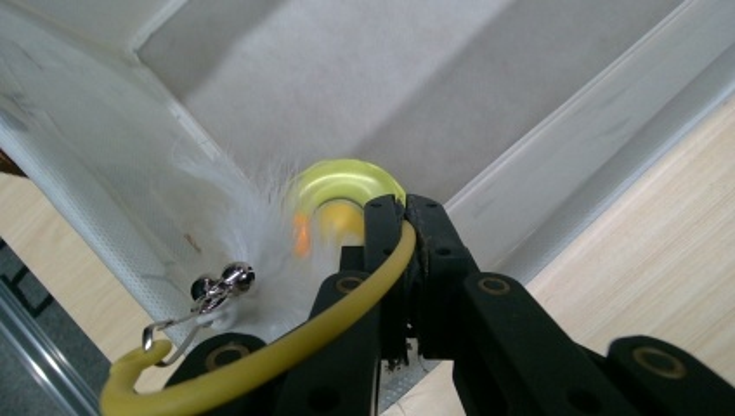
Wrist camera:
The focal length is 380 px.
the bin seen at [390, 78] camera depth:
30cm
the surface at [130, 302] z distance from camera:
31cm
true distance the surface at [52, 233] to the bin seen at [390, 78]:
31cm
